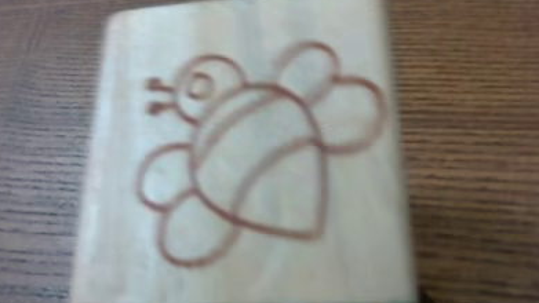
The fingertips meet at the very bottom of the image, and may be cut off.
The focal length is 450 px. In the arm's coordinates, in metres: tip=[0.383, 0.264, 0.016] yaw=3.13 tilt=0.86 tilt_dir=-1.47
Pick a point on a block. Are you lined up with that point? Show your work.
Block: at (208, 142)
Going straight down, the gripper lands at: (329, 300)
Gap right in the picture ≈ -0.004 m
Gap up in the picture ≈ 0.010 m
Picture right, in the arm's axes = (cos(yaw), sin(yaw)) = (cos(3.13), sin(3.13)) = (-1.000, 0.012)
Picture up, in the arm's axes = (-sin(yaw), cos(yaw)) = (-0.012, -1.000)
Move = gap right * picture right + gap up * picture up = -0.004 * (-1.000, 0.012) + 0.010 * (-0.012, -1.000) = (0.004, -0.010) m
New position = tip + move = (0.383, 0.264) + (0.004, -0.010) = (0.387, 0.254) m
Distance to move = sqrt(0.004^2 + (-0.010)^2) = 0.011 m
Lined up (within 0.02 m)? 0.011 < 0.02, so yes
